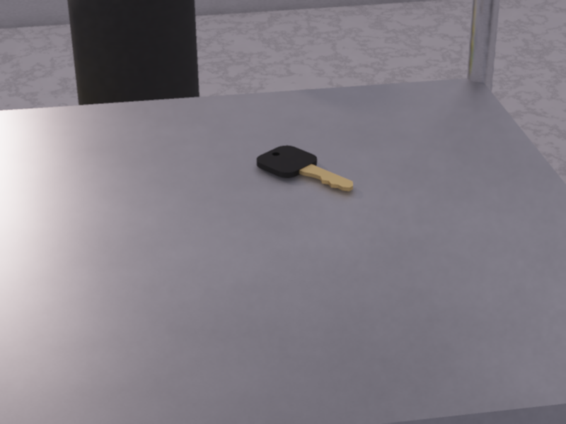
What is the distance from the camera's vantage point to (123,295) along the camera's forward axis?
17.89 inches

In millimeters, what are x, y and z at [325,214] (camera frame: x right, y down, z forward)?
(20, 1, 511)

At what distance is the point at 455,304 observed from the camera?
1.464 feet

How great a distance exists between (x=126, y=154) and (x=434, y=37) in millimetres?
3096

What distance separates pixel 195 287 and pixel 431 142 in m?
0.176

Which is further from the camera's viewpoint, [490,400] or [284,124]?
[284,124]

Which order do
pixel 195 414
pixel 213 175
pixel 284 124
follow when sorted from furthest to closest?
pixel 284 124
pixel 213 175
pixel 195 414

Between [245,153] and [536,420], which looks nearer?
[536,420]

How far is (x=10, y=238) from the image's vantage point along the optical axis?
0.495 meters

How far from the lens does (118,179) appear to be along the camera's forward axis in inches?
21.39

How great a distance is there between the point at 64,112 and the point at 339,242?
0.202 m

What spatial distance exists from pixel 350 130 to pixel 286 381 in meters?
0.216

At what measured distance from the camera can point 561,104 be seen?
3.095 meters

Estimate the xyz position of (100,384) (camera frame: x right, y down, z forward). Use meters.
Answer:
(-0.066, 0.062, 0.404)

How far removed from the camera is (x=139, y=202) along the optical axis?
1.716 ft

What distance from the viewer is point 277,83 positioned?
325.0 centimetres

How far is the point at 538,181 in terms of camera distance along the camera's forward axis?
537 mm

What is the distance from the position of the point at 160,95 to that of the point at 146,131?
0.188m

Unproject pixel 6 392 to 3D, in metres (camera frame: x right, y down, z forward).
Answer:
(-0.099, 0.065, 0.401)

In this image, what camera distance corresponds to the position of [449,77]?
3275 millimetres

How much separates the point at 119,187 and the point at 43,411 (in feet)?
0.546

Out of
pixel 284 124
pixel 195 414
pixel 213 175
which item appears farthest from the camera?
pixel 284 124
